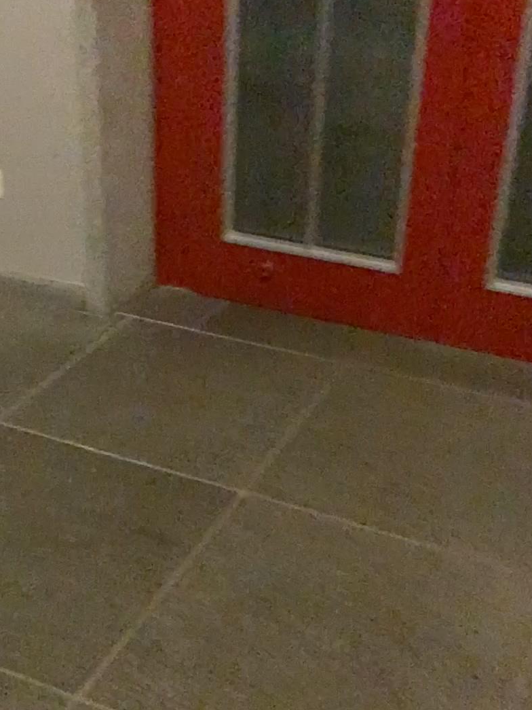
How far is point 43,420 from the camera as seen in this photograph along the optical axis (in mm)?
2629

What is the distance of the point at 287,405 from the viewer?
9.00 feet

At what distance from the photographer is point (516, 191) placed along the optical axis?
283 centimetres

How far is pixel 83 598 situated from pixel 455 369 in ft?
4.31

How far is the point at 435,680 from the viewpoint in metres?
1.91

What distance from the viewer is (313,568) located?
2.17 metres

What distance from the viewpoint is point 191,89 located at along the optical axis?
3.08 meters

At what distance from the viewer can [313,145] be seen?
3.02 meters

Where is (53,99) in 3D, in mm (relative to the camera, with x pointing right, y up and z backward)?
(-587, 704, -2961)

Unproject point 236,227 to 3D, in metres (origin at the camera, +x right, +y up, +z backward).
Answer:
(-0.09, 0.38, -3.22)

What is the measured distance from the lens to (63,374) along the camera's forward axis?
284 centimetres

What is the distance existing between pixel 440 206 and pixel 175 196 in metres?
0.80

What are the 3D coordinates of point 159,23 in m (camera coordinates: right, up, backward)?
(-0.29, 0.92, -3.00)

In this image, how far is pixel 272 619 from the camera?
2.03 m

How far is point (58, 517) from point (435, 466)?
870 mm
